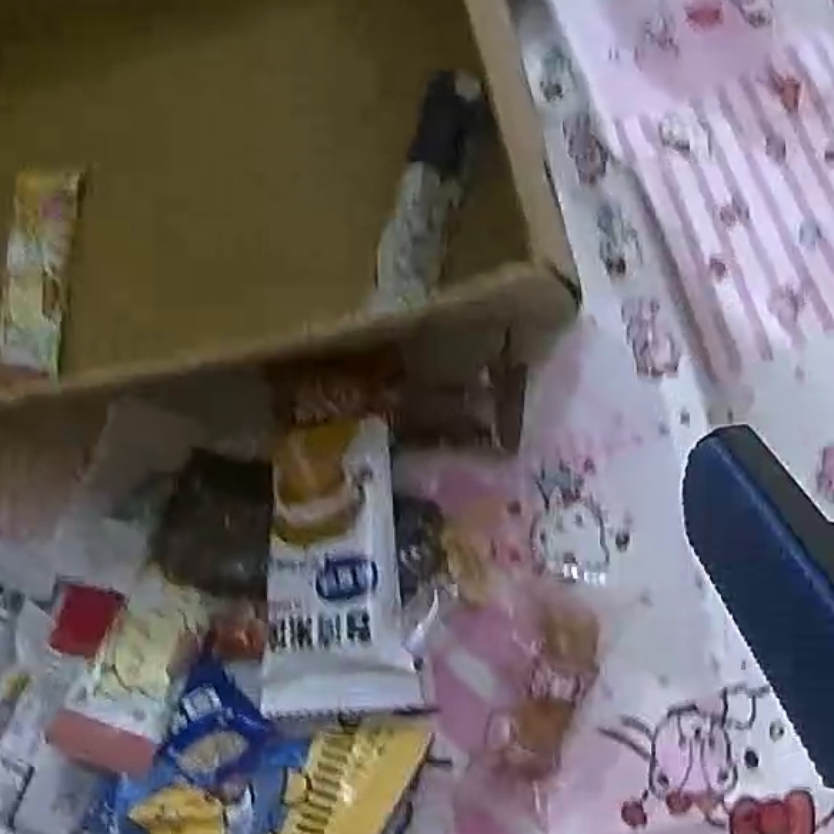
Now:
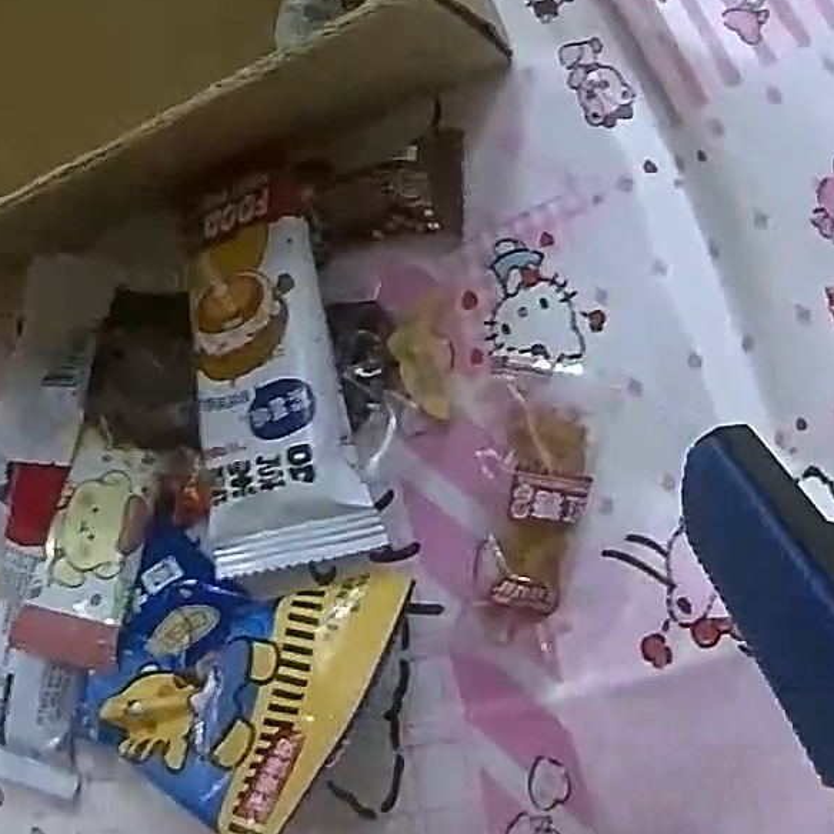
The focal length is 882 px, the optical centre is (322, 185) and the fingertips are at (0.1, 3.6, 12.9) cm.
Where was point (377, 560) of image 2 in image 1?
[401, 715]
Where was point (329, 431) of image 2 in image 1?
[385, 604]
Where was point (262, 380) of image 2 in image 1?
[333, 552]
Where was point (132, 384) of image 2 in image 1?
[201, 534]
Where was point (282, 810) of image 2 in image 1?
out of view
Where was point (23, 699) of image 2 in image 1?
[40, 790]
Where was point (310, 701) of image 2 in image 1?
[334, 826]
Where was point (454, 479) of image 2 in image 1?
[479, 655]
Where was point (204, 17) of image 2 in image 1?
[313, 224]
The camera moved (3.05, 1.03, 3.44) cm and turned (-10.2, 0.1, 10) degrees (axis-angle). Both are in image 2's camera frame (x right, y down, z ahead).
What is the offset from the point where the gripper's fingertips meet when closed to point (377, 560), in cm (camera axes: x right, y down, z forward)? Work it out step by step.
Match in image 1: (401, 715)
Lens distortion: too large to triangulate
Depth ≈ 20.6 cm
Right of the camera ≈ 1.4 cm
Down from the camera ≈ 9.4 cm
From the fingertips = (right, down, depth) − fingertips = (1.4, 9.4, 20.6) − (0.1, 3.6, 12.9) = (1.3, 5.8, 7.7) cm
Would the fingertips close on that exact spot? no
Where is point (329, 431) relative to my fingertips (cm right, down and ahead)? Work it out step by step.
Match in image 1: (385, 604)
Lens distortion: too large to triangulate
Depth ≈ 19.5 cm
Right of the camera ≈ 0.1 cm
Down from the camera ≈ 5.6 cm
From the fingertips = (right, down, depth) − fingertips = (0.1, 5.6, 19.5) − (0.1, 3.6, 12.9) = (0.0, 2.0, 6.6) cm
Would the fingertips close on that exact spot? no
